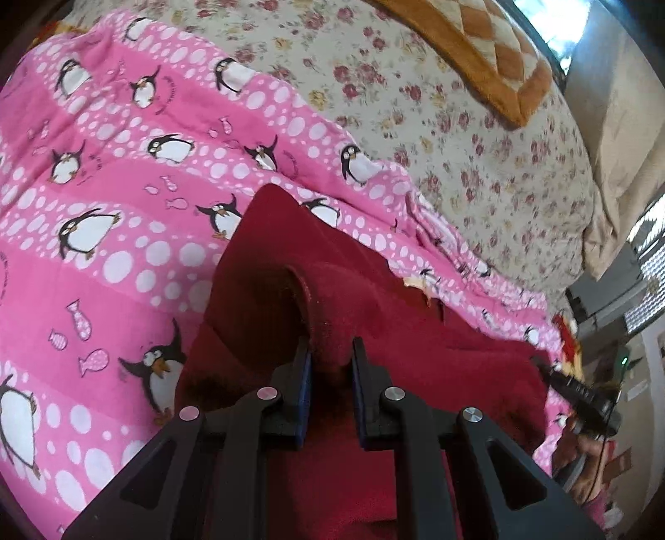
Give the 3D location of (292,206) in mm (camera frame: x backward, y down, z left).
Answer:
(-195, -57, 32)

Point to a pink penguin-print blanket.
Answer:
(104, 200)

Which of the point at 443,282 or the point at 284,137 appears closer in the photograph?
the point at 284,137

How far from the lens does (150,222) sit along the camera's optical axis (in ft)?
0.486

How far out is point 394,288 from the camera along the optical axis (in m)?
0.262

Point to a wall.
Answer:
(623,125)

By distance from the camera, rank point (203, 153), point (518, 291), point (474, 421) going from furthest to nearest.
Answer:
point (518, 291), point (203, 153), point (474, 421)

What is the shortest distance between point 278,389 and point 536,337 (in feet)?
2.087

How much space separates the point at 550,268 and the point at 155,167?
0.847 m

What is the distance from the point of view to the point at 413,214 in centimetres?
33.6

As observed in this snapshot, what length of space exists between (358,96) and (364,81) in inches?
1.12

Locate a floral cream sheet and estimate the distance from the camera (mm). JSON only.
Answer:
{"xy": [457, 125], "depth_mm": 329}

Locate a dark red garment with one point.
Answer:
(332,265)

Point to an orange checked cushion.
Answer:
[490,54]

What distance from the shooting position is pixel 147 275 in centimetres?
12.9

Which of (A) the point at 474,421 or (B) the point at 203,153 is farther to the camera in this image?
(B) the point at 203,153

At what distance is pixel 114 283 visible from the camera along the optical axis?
0.366 ft

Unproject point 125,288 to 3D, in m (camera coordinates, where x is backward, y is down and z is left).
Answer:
(-0.116, 0.006, 0.124)

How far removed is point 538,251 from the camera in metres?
0.498

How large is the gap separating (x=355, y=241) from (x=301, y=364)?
180 millimetres

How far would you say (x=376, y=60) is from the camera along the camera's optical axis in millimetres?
252

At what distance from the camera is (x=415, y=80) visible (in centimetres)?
27.4
